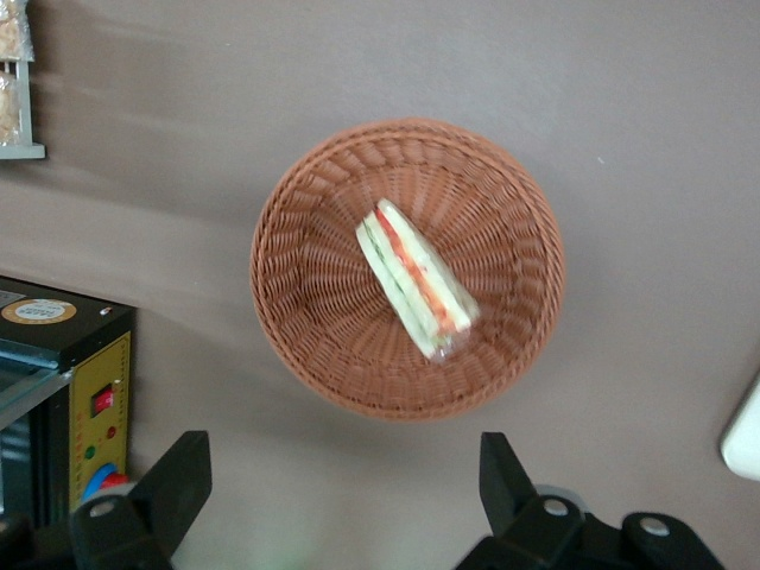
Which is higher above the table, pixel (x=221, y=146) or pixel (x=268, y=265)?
pixel (x=268, y=265)
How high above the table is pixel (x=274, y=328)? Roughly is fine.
53 millimetres
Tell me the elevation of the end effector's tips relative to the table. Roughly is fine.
326 millimetres
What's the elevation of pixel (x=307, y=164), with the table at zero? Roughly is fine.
56 millimetres
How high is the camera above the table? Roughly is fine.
465 millimetres
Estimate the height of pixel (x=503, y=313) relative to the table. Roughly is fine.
18 millimetres
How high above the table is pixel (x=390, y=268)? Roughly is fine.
75 millimetres
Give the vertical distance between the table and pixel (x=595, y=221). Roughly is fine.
0 millimetres
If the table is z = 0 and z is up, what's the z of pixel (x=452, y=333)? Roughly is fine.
127 millimetres
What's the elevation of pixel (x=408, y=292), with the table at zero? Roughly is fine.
97 millimetres
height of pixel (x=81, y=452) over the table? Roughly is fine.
95 millimetres
